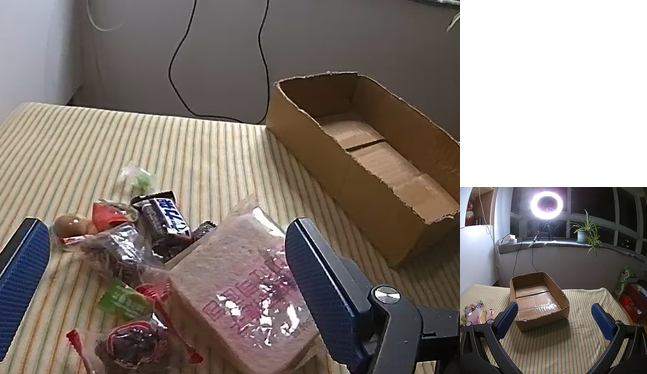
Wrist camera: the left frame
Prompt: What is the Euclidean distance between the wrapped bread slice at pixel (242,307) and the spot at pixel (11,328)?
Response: The distance is about 16.2 cm.

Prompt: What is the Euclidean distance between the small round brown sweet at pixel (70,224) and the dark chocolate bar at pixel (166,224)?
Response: The distance is about 7.9 cm.

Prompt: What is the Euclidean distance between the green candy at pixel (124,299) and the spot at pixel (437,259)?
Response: The distance is about 30.0 cm.

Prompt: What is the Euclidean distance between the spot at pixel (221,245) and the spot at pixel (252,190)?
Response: The distance is about 12.7 cm.

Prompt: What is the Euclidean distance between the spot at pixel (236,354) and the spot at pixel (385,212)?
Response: The distance is about 18.5 cm.

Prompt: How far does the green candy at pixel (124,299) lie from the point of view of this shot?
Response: Maybe 22.6 cm.

